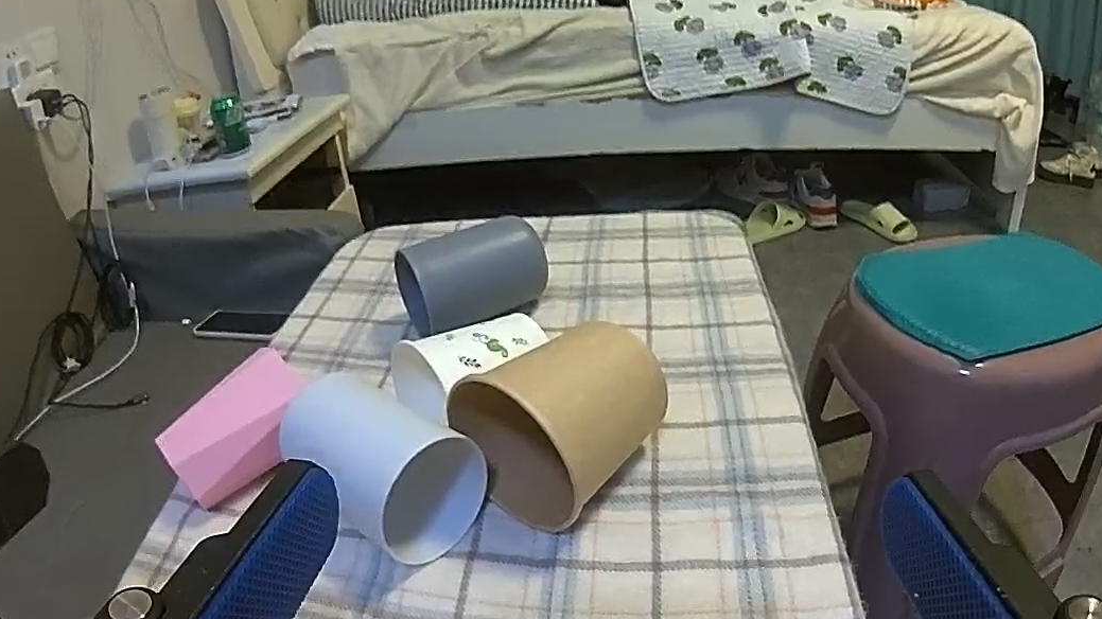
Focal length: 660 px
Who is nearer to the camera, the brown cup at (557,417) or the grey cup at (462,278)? the brown cup
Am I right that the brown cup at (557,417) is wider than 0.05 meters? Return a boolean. true
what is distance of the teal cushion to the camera 0.560 meters
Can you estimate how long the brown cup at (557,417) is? 0.105 meters
